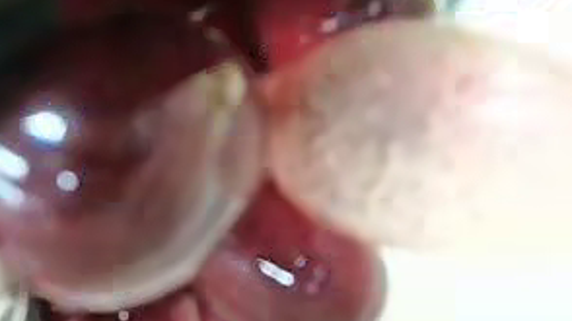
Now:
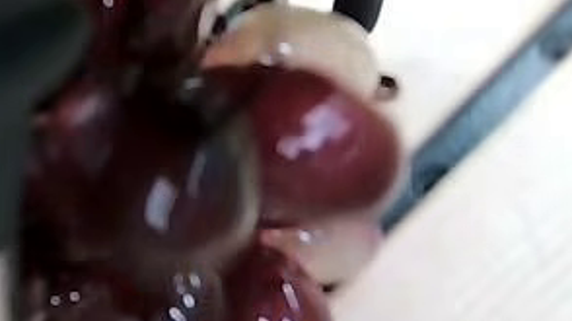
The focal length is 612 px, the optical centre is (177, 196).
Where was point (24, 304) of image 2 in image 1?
on the gripper
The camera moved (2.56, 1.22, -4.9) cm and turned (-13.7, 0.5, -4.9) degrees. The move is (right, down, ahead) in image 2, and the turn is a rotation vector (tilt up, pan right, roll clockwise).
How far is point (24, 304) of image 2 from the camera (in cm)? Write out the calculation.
Same point in image 1: it moves with the camera, so can't triangulate
Depth ≈ 10.4 cm
